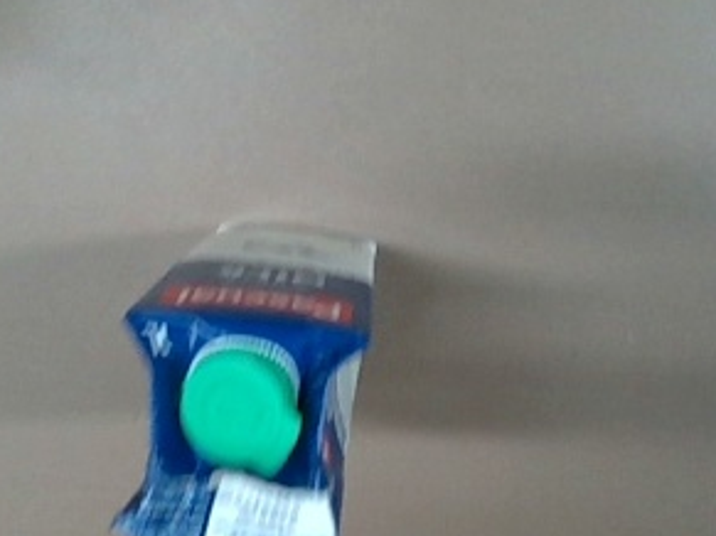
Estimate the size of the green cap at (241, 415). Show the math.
Actual span ≈ 3.6 cm
Endpoints: (241, 338), (241, 468)
Span in pixels = 468 − 338 = 130 px
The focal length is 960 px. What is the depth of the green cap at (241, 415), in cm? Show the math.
Depth = focal length × actual span / span in pixels = 960 × 3.6 / 130 = 26.6 cm
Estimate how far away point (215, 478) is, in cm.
27.1
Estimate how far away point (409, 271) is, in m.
0.450
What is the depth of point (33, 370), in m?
0.475
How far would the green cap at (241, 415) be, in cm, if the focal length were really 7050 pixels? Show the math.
Depth = focal length × actual span / span in pixels = 7050 × 3.6 / 130 = 195.2 cm
